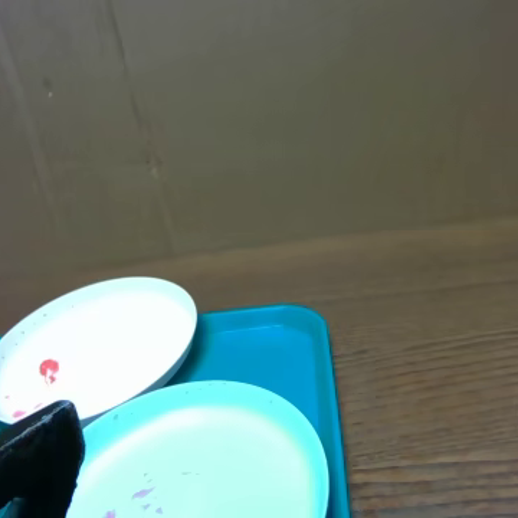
Q1. Give me the side offset to the tray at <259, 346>, measured from the fingertips.
A1. left: 4.1 cm

Q2. Is the white plate at <97, 350> within a radius of 20 cm around the gripper fingertips?
A2. no

Q3. What is the remaining forward travel for the fingers to reach the tray?
A3. roughly 28.0 cm

